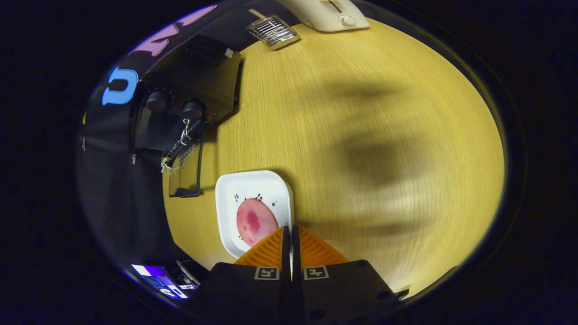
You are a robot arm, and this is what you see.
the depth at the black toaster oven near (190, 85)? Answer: Approximately 5.3 inches.
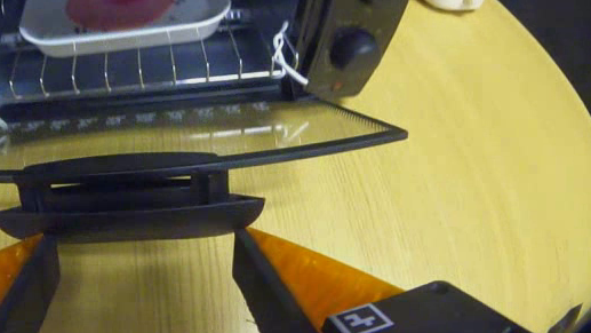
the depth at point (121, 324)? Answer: Approximately 8.1 inches.
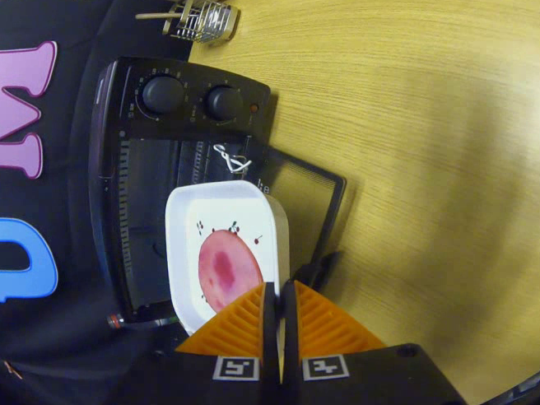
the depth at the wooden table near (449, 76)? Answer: Approximately 6.3 inches.
